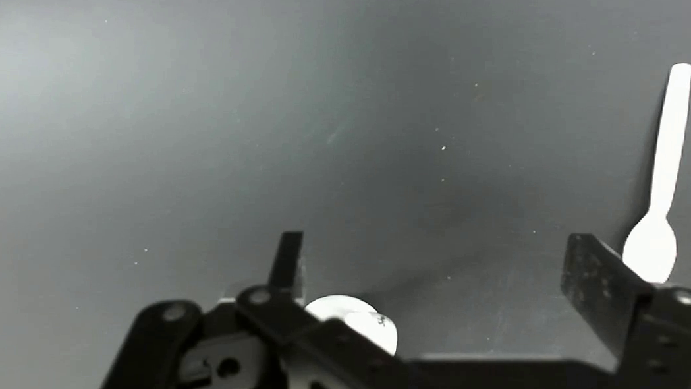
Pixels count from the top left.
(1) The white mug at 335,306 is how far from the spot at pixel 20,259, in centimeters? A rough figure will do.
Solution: Around 24 centimeters.
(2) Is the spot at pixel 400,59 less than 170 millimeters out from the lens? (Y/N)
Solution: N
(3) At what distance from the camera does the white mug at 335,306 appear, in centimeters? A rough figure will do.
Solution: Around 35 centimeters.
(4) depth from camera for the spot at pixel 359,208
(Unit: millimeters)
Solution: Approximately 329 millimeters.
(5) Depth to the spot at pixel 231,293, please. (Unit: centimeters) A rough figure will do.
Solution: Around 36 centimeters.
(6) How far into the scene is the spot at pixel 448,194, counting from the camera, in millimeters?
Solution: It's about 320 millimeters away.
